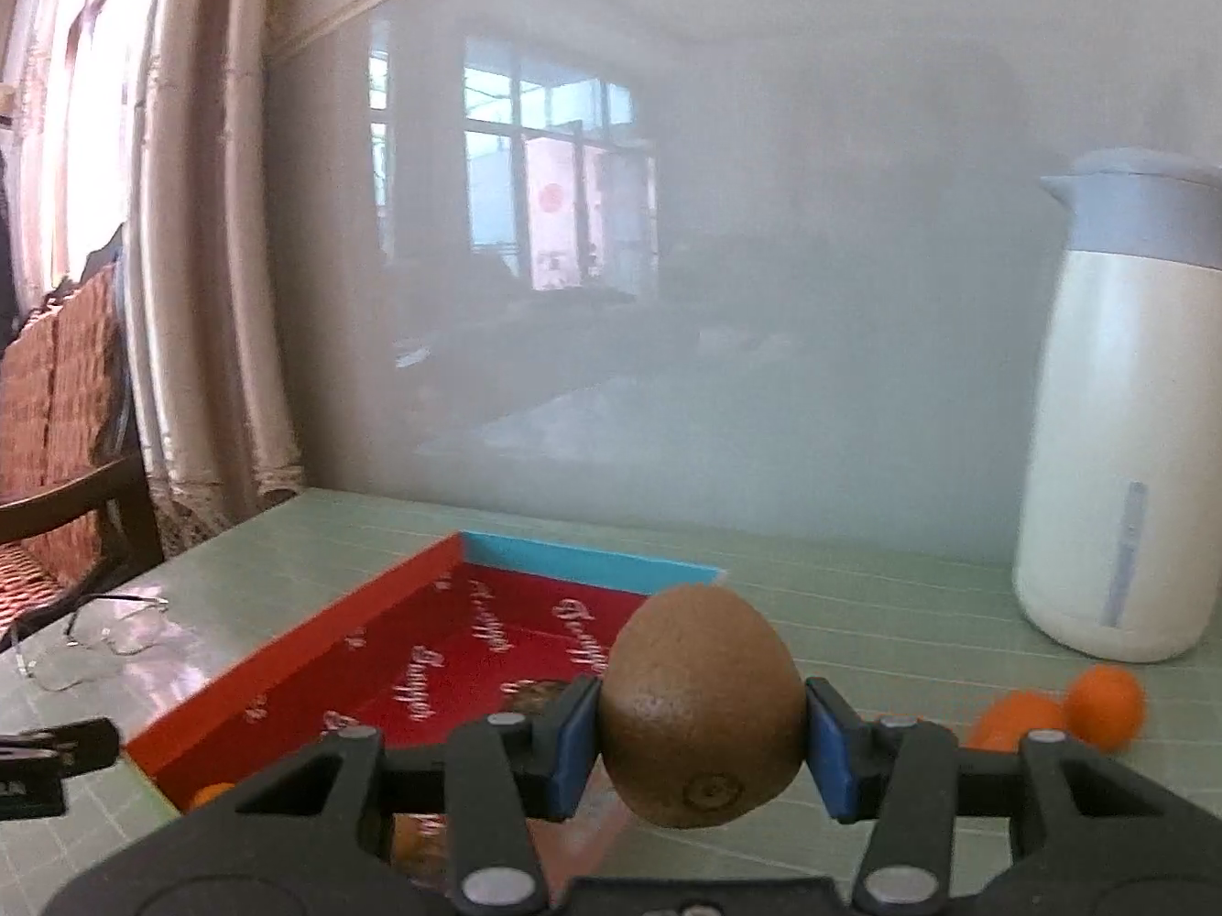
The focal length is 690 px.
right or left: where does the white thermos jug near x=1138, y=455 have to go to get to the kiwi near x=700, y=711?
Left.
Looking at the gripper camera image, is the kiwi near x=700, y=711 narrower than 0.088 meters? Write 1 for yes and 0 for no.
1
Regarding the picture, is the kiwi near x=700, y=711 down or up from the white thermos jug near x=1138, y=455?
Down.
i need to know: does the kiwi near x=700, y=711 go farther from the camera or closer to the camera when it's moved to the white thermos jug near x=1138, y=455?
Farther.
